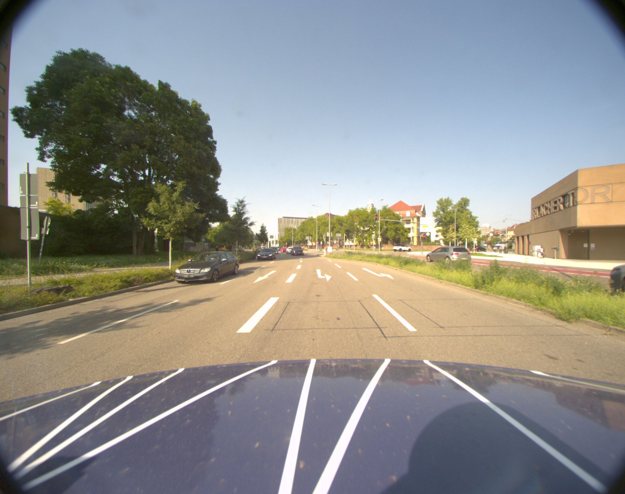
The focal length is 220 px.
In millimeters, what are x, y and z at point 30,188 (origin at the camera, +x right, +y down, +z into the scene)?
(-8005, -1710, 6195)

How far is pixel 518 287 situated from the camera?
5.77 m

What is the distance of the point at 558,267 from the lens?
16.3 m

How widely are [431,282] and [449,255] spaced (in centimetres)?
1063

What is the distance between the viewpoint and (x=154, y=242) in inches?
1091

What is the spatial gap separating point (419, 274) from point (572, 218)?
62.7ft

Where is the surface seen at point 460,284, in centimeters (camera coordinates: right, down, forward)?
(507, 119, 759)

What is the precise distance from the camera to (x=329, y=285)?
30.6 ft

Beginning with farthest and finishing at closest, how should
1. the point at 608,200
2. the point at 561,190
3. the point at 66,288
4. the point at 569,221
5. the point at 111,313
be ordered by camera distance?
the point at 561,190 > the point at 569,221 > the point at 608,200 > the point at 66,288 > the point at 111,313

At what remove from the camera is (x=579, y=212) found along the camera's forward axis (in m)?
17.9

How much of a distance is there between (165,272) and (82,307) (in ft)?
15.2

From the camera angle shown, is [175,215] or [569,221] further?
[569,221]

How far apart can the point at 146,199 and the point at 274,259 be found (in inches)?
553

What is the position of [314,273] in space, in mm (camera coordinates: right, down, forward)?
(57, 1481, 13503)

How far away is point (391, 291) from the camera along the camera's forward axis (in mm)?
8011

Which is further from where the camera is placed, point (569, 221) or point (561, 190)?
point (561, 190)

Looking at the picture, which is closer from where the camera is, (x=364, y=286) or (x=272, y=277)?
(x=364, y=286)

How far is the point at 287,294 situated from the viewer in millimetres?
7872

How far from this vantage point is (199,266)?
10275 mm

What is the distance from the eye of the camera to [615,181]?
16.9 meters

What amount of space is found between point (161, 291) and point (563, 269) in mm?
23393

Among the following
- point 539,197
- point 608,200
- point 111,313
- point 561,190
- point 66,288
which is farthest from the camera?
point 539,197

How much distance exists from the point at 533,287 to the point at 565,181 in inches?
938
